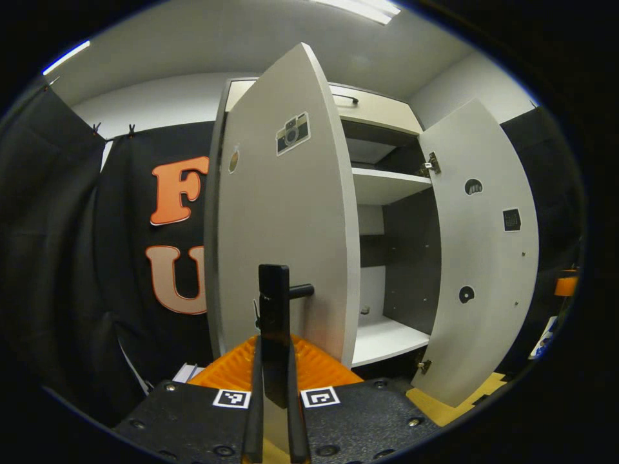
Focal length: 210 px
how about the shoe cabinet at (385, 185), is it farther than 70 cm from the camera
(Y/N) N
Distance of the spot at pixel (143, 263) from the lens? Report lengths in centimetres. 65.0 cm
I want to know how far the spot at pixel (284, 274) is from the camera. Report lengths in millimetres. 120 mm
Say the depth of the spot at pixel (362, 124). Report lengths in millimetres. 449 mm
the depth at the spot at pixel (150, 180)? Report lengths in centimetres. 69.0 cm
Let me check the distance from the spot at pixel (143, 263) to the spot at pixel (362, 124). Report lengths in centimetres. 97.2 cm
